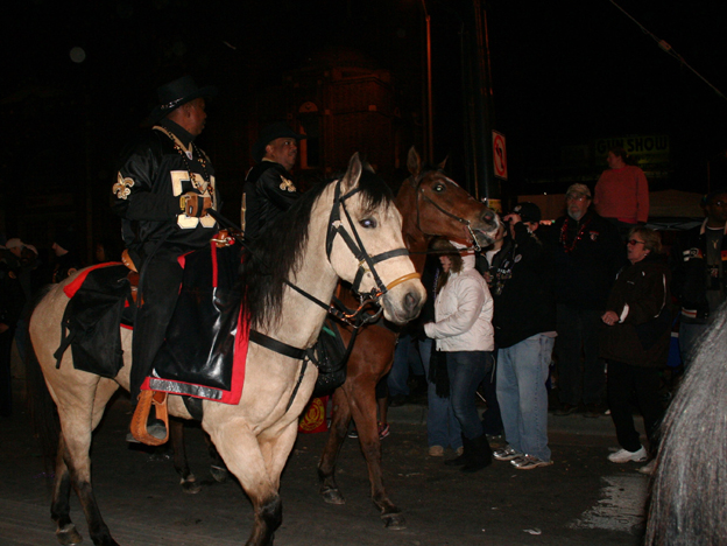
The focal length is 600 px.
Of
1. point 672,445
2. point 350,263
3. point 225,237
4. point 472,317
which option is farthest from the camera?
point 472,317

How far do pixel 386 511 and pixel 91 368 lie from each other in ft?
7.94

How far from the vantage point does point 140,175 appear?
378 centimetres

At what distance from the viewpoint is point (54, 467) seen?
16.1ft

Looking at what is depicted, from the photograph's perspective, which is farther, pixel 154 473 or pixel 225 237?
pixel 154 473

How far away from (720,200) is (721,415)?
6966 mm

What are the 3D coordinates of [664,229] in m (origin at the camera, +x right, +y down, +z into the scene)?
(6.78, -0.99, 13.90)

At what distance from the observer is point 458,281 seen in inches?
230

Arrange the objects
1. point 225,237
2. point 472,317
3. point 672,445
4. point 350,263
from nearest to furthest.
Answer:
point 672,445
point 350,263
point 225,237
point 472,317

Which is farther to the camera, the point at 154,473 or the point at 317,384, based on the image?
the point at 154,473

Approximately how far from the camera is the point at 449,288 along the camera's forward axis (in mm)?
5933

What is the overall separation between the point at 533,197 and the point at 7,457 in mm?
15276

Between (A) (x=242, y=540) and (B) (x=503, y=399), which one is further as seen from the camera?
(B) (x=503, y=399)

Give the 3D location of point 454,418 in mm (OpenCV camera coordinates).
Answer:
(977, 1555, 6543)

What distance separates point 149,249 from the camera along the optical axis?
3.79m

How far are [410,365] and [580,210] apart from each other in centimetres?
338

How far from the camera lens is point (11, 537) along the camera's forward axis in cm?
436

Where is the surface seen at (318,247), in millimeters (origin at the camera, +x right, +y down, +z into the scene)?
(-255, -142, 3396)

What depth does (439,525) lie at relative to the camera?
4582 mm

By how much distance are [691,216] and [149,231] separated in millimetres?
12879

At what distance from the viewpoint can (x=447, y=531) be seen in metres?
4.46

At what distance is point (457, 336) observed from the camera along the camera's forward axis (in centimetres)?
583

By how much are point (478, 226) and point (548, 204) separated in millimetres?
12199
